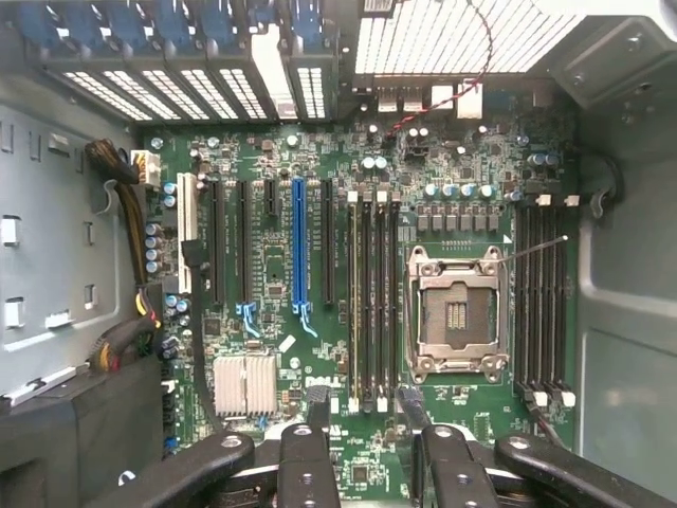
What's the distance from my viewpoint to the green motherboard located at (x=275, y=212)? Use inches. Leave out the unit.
11.8
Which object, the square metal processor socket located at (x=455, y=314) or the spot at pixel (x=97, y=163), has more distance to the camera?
square metal processor socket located at (x=455, y=314)
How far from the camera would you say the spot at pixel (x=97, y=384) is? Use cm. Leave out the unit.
22.0
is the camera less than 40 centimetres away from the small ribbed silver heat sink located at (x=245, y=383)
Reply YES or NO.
YES
